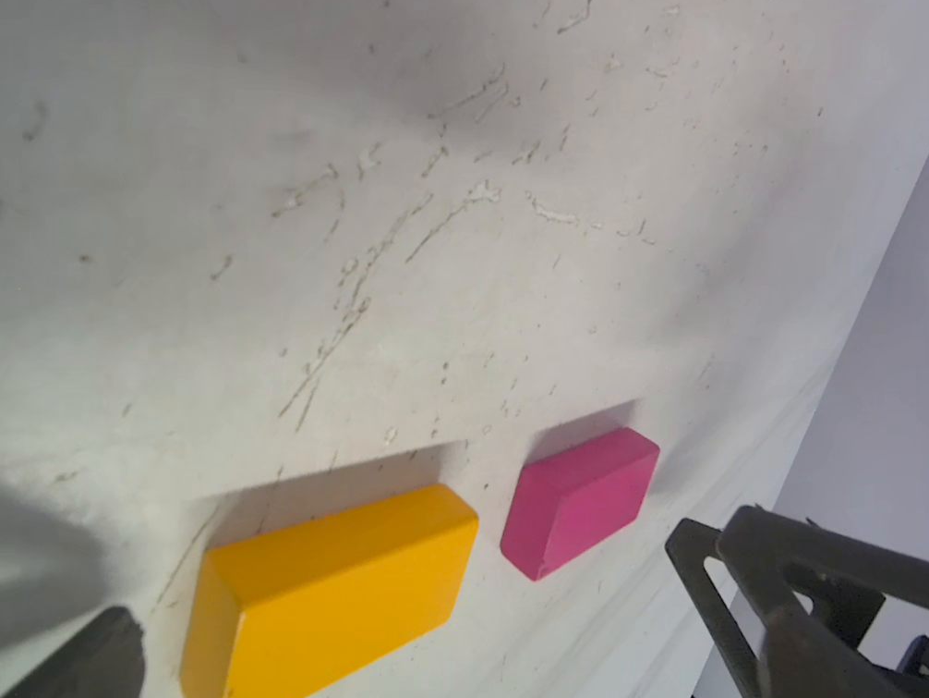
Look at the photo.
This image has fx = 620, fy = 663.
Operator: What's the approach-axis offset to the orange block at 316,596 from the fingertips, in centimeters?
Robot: about 1.5 cm
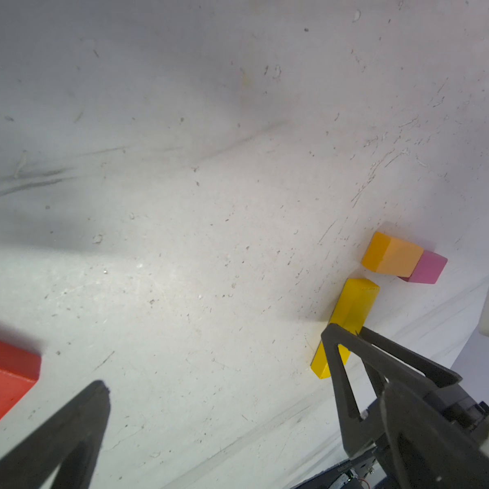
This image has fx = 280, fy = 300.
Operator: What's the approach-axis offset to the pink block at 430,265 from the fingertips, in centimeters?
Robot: about 16.7 cm
